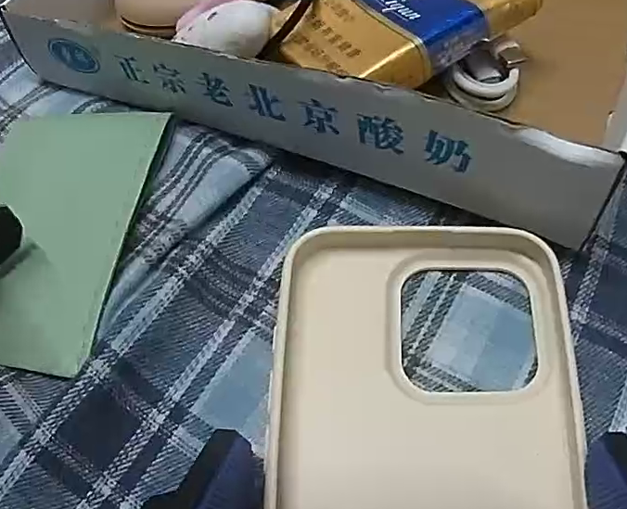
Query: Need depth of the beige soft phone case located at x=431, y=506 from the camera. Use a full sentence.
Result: In this image, the depth of the beige soft phone case located at x=431, y=506 is roughly 11.6 cm.
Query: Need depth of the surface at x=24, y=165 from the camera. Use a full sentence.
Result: In this image, the depth of the surface at x=24, y=165 is roughly 18.5 cm.
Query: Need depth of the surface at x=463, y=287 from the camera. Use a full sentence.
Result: In this image, the depth of the surface at x=463, y=287 is roughly 14.9 cm.
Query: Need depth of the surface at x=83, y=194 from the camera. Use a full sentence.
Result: In this image, the depth of the surface at x=83, y=194 is roughly 17.5 cm.
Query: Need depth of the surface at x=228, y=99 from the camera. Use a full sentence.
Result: In this image, the depth of the surface at x=228, y=99 is roughly 16.9 cm.
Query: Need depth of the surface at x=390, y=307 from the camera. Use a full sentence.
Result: In this image, the depth of the surface at x=390, y=307 is roughly 14.6 cm.
